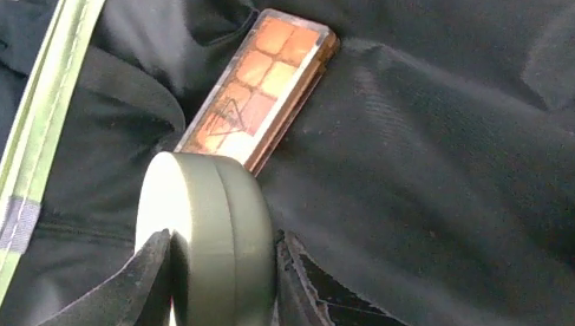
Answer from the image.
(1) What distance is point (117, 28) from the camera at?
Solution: Maybe 27.6 cm.
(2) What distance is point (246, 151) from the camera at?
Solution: Maybe 26.3 cm.
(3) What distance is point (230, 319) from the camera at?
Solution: Maybe 12.7 cm.
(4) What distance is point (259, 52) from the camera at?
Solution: Maybe 27.9 cm.
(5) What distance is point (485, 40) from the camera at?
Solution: Maybe 20.1 cm.
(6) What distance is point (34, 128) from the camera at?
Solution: Maybe 26.5 cm.
